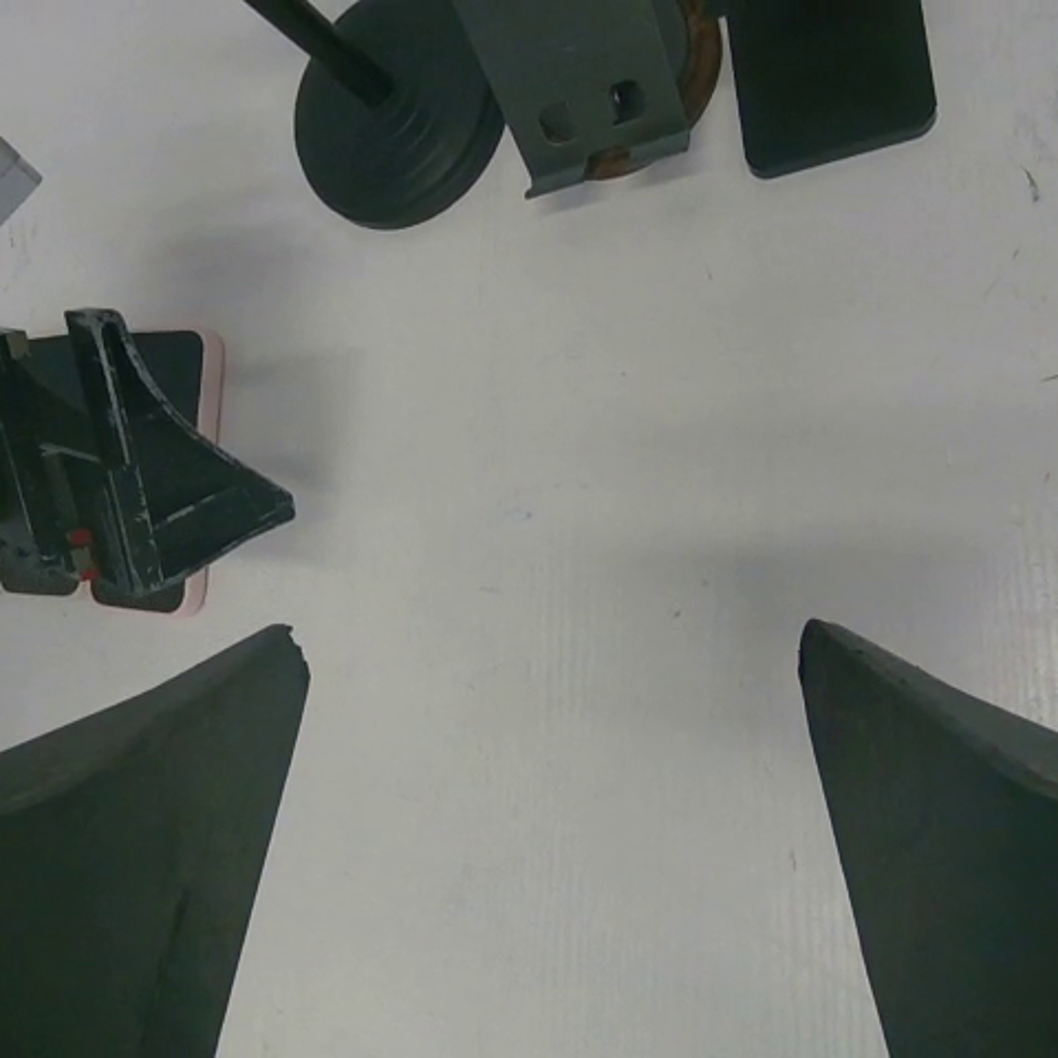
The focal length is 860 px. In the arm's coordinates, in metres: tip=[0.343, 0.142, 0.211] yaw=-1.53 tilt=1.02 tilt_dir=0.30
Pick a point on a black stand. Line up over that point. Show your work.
Black stand: pixel (397, 122)
Spot straight below the gripper: (761, 626)
Offset right in the picture ≈ -0.151 m
Offset up in the picture ≈ 0.225 m
Picture right, in the arm's axes = (cos(yaw), sin(yaw)) = (cos(-1.53), sin(-1.53)) = (0.041, -0.999)
Picture up, in the arm's axes = (-sin(yaw), cos(yaw)) = (0.999, 0.041)
Move = offset right * picture right + offset up * picture up = -0.151 * (0.041, -0.999) + 0.225 * (0.999, 0.041) = (0.219, 0.160) m
Target = tip + move = (0.343, 0.142) + (0.219, 0.160) = (0.562, 0.302) m
Length of the move = sqrt(0.219^2 + 0.160^2) = 0.271 m
Lined up before moving (within 0.02 m)? 0.271 >= 0.02, so no
